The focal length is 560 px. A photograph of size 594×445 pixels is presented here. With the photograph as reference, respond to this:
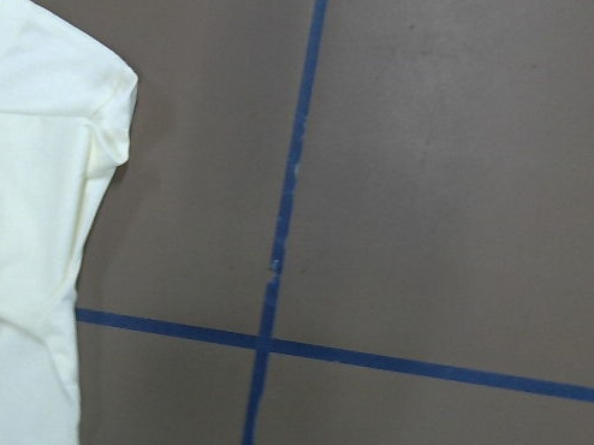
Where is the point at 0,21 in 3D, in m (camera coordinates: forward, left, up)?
(0.479, 0.252, 0.171)

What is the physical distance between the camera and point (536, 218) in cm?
40.9

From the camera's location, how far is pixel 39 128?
0.456 metres

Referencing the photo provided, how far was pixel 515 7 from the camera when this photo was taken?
44.3 cm

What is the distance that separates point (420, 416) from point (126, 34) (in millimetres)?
380

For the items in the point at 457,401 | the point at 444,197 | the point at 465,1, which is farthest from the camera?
the point at 465,1

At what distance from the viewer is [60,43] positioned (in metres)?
0.469

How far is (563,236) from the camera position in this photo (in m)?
0.405

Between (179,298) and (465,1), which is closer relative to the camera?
(179,298)

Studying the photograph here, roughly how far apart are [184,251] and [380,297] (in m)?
0.152

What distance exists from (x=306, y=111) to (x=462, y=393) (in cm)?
24.1

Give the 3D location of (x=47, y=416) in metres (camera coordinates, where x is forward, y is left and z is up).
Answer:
(0.406, 0.183, -0.142)

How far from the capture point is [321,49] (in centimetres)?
45.0

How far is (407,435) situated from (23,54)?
430 millimetres

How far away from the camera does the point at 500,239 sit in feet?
1.338

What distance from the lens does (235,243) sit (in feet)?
1.389

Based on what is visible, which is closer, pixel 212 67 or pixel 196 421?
pixel 196 421

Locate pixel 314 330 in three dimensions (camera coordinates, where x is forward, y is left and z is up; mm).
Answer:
(405, -13, -79)

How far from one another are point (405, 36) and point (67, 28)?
28.0 cm

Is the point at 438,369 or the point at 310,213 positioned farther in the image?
the point at 310,213

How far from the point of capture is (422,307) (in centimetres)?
40.3

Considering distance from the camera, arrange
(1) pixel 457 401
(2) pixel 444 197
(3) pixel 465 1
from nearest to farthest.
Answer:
(1) pixel 457 401, (2) pixel 444 197, (3) pixel 465 1

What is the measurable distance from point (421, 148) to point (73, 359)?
0.305 metres
